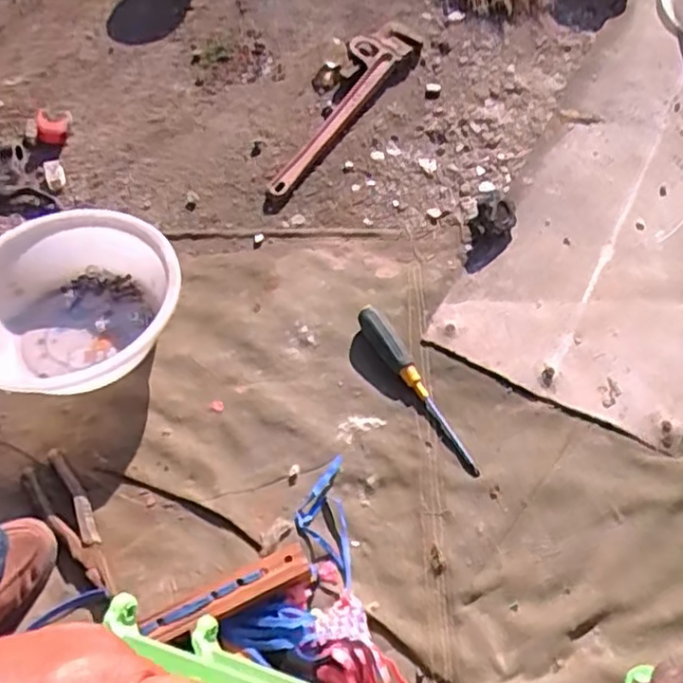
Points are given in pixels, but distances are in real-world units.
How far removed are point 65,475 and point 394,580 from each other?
36.5 centimetres

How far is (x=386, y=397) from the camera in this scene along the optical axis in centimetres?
78.2

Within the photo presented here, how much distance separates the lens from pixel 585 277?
2.754ft

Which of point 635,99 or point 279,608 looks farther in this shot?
point 635,99

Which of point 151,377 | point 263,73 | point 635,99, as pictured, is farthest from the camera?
point 263,73

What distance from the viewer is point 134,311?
878 millimetres

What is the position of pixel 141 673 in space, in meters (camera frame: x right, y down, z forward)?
(-0.078, 0.130, 0.274)

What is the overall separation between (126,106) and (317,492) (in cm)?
73.3

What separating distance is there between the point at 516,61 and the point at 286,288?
497mm

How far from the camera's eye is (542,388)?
0.773 metres

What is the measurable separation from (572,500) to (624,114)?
0.556 metres

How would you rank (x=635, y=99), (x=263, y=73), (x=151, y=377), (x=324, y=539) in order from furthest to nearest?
(x=263, y=73), (x=635, y=99), (x=151, y=377), (x=324, y=539)

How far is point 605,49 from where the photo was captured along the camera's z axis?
39.96 inches

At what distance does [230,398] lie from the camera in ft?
2.631

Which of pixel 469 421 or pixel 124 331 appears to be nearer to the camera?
pixel 469 421

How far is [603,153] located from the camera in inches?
36.75

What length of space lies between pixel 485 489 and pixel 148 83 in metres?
0.834

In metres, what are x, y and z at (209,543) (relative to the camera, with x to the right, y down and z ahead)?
(-0.135, 0.205, 0.712)

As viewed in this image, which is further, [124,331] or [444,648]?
[124,331]

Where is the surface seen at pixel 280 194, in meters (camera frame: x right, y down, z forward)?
(-0.084, -0.202, 0.965)

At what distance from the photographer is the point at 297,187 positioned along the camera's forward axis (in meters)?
0.969

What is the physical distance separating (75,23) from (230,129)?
1.508 ft

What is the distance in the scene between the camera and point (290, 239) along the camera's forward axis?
36.67 inches
